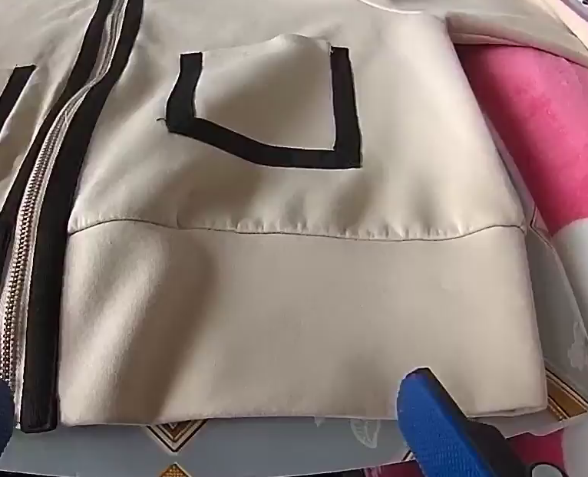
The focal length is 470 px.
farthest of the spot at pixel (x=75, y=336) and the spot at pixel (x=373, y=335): The spot at pixel (x=373, y=335)
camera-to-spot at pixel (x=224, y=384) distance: 7 inches
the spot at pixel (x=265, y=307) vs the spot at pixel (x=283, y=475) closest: The spot at pixel (x=283, y=475)
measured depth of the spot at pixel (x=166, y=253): 8 inches
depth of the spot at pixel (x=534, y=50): 14 inches
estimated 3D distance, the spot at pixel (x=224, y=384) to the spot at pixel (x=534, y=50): 15 inches
